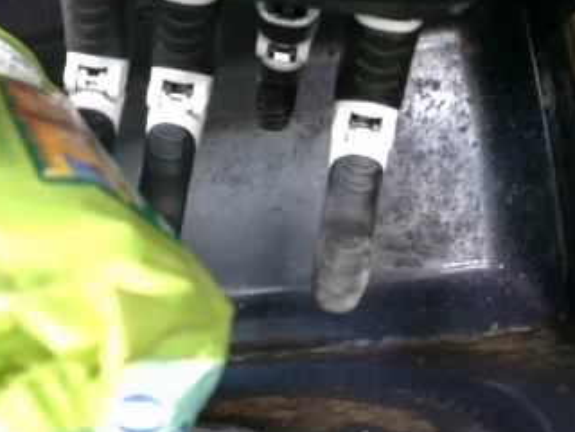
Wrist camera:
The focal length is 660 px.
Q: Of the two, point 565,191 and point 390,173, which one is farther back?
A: Point 390,173
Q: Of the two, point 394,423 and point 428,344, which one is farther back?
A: Point 428,344
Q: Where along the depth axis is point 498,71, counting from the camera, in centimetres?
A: ~31.3cm
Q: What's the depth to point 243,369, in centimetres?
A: ~30.5cm
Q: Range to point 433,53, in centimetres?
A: ~32.5cm
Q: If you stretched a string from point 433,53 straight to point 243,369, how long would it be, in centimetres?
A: ~18.2cm
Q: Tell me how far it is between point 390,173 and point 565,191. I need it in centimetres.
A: ~8.8cm
